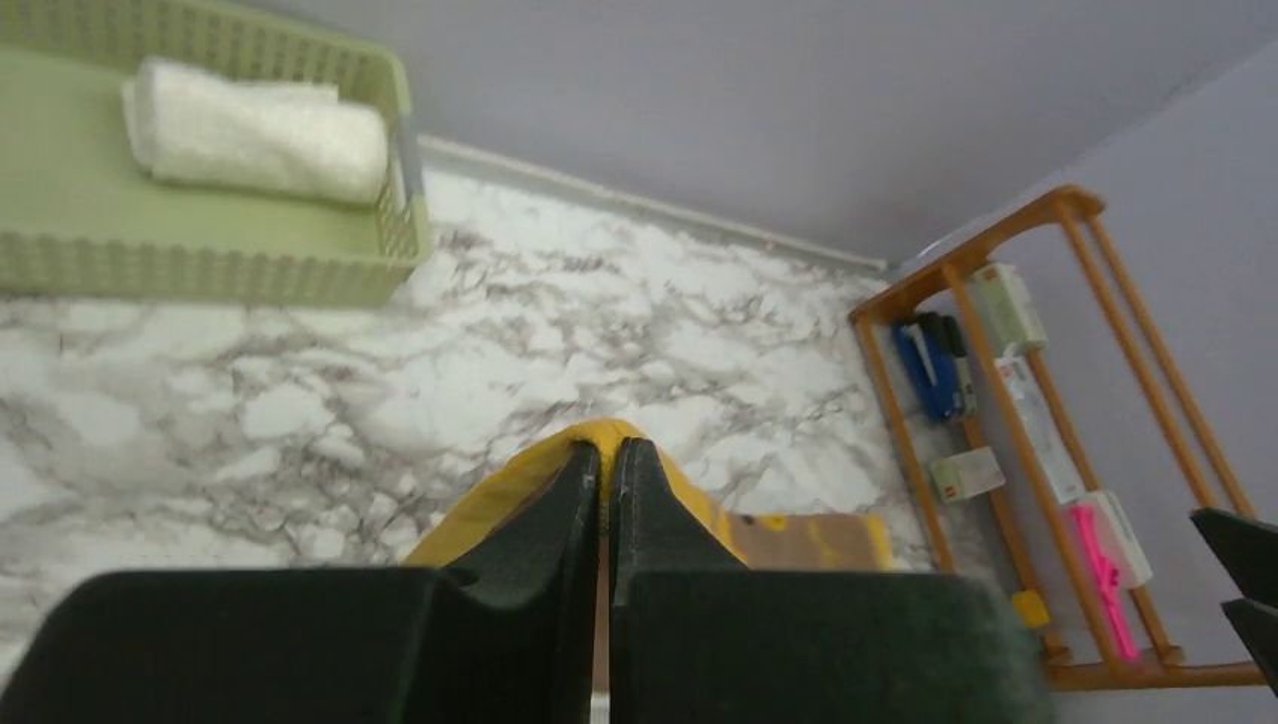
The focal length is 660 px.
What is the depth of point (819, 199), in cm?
83.5
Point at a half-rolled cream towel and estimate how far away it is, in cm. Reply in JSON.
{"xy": [269, 136], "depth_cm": 46.6}
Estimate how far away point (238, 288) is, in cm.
44.9
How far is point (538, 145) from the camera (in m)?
0.664
